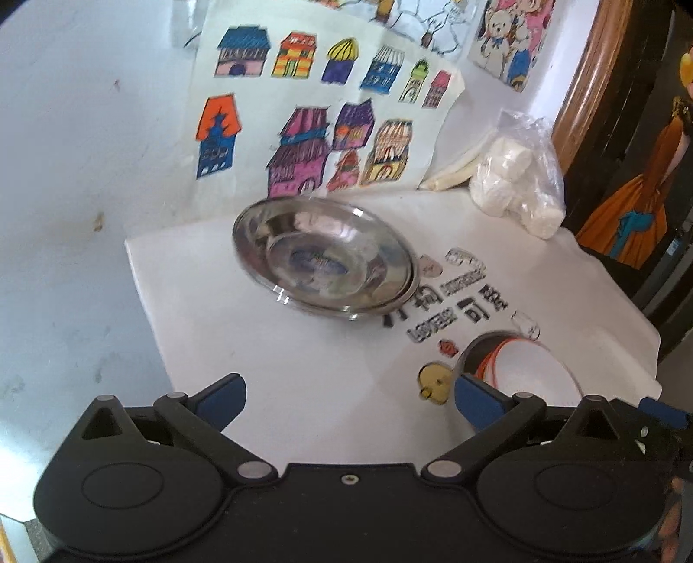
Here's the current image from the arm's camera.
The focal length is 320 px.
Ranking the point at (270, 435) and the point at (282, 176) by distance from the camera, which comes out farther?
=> The point at (282, 176)
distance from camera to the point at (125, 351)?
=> 0.334 metres
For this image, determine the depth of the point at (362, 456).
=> 0.186 metres
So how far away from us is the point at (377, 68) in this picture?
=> 0.295 metres
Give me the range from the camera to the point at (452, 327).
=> 0.294 metres
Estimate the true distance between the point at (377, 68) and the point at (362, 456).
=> 0.374 metres
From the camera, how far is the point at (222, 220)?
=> 0.305 metres
